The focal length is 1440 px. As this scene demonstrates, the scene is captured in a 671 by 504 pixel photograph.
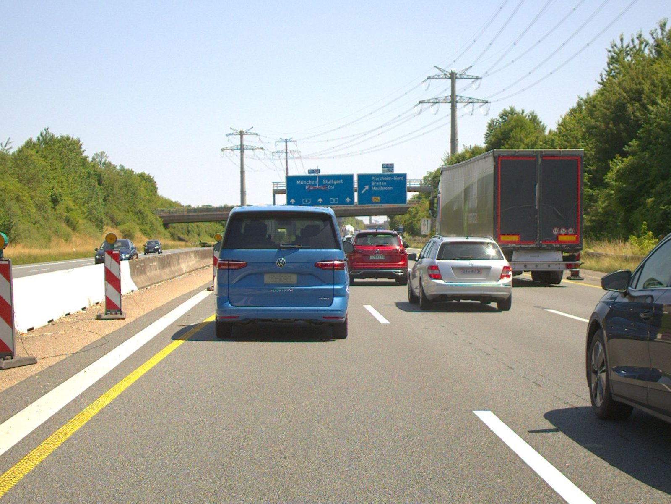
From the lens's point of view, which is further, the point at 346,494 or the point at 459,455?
the point at 459,455

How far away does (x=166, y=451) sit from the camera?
990cm

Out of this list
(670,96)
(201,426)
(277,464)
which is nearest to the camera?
(277,464)

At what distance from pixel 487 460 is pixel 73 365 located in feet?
24.6

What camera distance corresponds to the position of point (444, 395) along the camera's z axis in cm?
1353

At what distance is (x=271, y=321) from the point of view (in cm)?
2048

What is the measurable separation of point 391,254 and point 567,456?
3110 cm

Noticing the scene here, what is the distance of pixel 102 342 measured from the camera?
63.7 feet

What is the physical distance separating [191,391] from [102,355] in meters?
4.04

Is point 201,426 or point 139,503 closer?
point 139,503

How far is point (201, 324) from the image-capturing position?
23.3 meters

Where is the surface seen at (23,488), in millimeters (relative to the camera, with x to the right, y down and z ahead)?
(-1840, 1383, 8452)

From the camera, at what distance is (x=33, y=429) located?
35.8 feet

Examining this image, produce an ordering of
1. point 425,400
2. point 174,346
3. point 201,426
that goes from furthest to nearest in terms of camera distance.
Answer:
point 174,346 → point 425,400 → point 201,426

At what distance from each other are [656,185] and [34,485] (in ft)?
207

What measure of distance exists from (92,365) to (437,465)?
24.8 ft

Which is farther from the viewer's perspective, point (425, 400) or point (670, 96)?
point (670, 96)

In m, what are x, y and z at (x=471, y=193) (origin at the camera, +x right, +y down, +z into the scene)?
(4.67, -1.99, 49.54)

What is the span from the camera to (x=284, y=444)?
408 inches

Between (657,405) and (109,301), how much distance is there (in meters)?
21.2

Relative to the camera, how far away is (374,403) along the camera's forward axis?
41.6 feet

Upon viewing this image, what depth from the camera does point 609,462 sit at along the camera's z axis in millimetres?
9611

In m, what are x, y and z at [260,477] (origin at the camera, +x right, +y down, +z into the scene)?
(-0.46, 1.39, 8.94)
